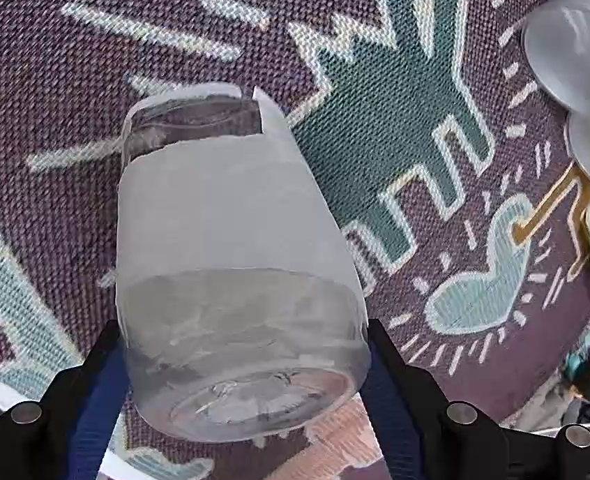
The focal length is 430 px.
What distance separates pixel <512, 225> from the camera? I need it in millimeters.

It's 282 mm away.

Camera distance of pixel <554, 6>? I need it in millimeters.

About 182 mm from the camera.

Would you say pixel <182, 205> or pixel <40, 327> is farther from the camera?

Pixel <40, 327> lies farther out.

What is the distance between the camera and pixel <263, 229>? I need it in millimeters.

Depth: 102 mm.

